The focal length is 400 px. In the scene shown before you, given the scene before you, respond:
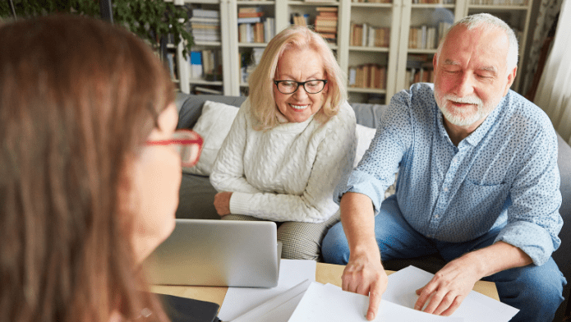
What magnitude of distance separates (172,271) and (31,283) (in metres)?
0.60

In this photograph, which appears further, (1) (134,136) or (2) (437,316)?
(2) (437,316)

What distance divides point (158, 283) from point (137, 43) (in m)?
0.69

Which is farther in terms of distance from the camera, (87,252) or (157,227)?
(157,227)

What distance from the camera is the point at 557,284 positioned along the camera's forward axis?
43.9 inches

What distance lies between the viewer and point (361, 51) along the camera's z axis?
3.54m

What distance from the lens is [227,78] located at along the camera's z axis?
3.73 m

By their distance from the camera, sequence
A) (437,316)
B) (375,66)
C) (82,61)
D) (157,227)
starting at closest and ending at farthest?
(82,61) → (157,227) → (437,316) → (375,66)

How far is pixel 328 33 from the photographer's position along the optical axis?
345 cm

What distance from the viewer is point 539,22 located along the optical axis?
9.57ft

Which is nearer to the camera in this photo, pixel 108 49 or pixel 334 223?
pixel 108 49

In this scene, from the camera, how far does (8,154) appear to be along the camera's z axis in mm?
315

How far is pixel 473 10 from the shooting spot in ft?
10.4

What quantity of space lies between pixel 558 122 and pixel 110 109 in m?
2.44

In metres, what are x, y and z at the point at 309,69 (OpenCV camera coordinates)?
(0.08, -0.31, 1.36)

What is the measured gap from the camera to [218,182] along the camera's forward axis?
5.02ft

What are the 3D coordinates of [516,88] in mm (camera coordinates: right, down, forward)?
(1813, -571, 3158)

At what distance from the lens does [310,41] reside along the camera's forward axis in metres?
1.37

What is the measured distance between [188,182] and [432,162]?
1.26 meters

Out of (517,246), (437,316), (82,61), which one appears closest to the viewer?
(82,61)

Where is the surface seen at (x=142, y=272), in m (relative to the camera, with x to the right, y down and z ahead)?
(-0.16, 0.12, 0.44)

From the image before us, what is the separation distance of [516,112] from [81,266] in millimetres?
1249

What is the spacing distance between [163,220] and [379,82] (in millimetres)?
3365
